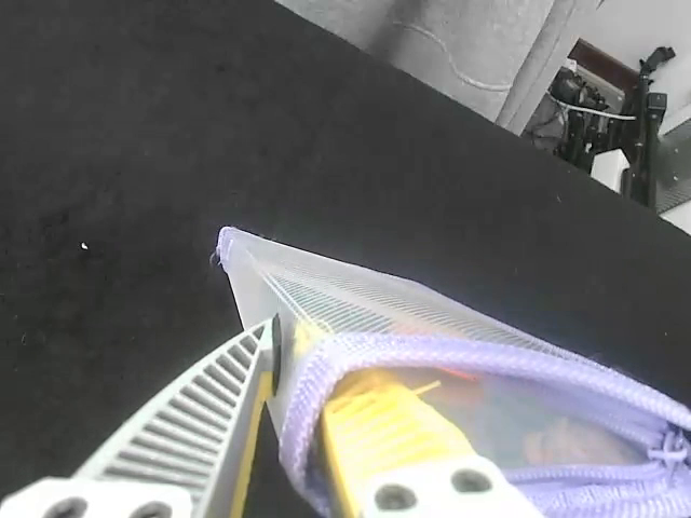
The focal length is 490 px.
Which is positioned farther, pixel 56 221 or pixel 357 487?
pixel 56 221

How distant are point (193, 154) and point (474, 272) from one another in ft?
0.711

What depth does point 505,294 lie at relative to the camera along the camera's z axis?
362 millimetres

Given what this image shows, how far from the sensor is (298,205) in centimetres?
34.2

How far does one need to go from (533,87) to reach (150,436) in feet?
2.024

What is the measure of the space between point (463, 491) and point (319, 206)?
0.280 m

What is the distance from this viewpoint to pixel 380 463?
3.34 inches

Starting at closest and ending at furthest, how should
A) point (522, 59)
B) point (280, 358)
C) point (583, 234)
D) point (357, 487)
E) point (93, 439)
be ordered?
1. point (357, 487)
2. point (280, 358)
3. point (93, 439)
4. point (583, 234)
5. point (522, 59)

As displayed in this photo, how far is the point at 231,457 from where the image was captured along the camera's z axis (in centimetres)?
9.0

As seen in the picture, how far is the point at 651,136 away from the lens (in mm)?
1304

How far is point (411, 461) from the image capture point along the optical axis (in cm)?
8.4

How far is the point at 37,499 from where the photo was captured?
6.7 cm

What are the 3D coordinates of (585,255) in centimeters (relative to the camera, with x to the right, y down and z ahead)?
(20.3, 0.3, 39.5)

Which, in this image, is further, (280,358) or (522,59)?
(522,59)

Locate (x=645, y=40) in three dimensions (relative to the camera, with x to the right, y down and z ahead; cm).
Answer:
(92.5, -62.5, 144.7)

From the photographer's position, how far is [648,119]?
4.439 feet

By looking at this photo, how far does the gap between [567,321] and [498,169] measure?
5.13 inches

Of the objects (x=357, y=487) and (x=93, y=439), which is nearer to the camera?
(x=357, y=487)

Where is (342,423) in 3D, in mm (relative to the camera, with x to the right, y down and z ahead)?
(2, 34, 97)

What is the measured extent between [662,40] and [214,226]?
5.343ft

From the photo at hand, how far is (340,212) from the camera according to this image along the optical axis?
34.9cm

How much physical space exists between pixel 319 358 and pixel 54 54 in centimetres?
33.6

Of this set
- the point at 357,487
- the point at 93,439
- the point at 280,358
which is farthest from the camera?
the point at 93,439
